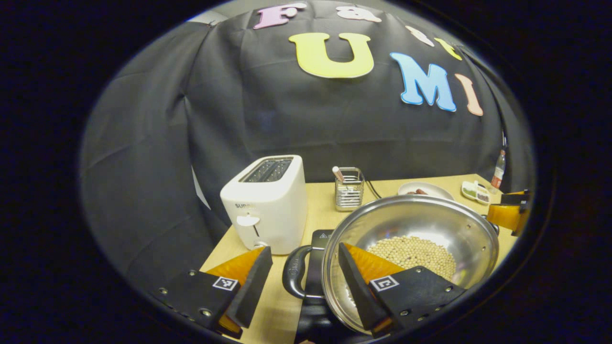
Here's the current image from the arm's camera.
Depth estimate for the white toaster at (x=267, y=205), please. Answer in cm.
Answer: 21.6 centimeters.
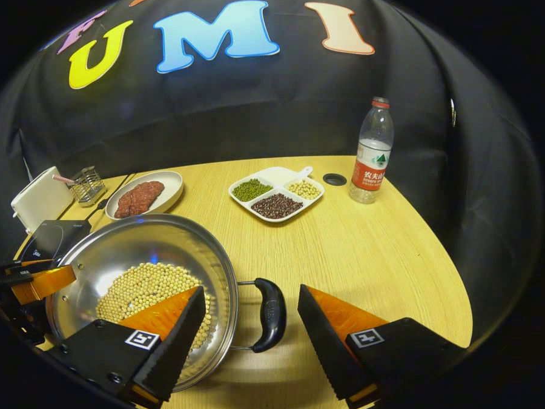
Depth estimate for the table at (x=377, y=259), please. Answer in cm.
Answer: 24.4 centimeters.
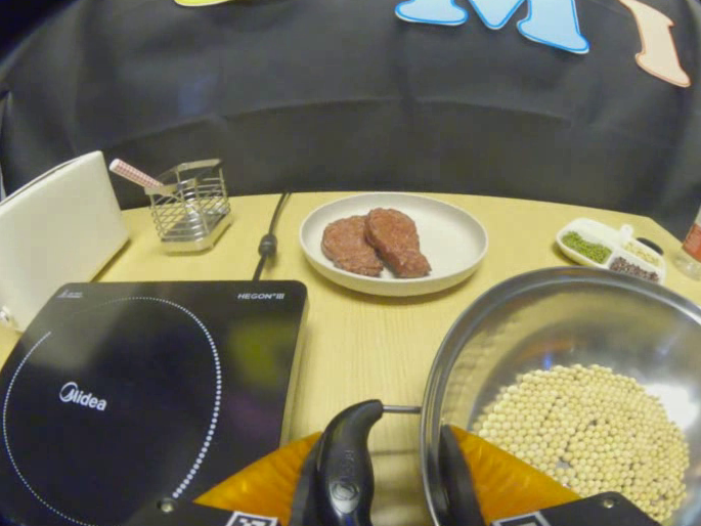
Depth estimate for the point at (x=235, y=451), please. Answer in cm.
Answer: 12.4 centimeters.
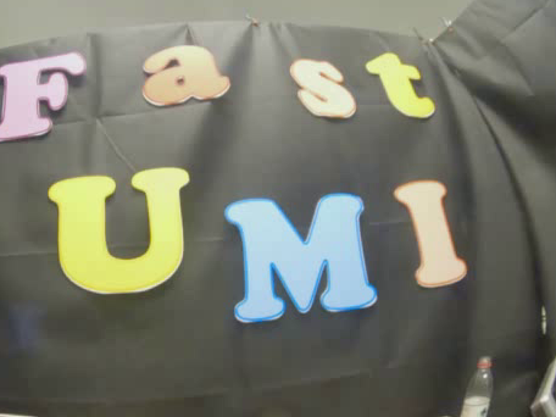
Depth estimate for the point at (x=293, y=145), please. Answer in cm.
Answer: 108.6 centimeters.
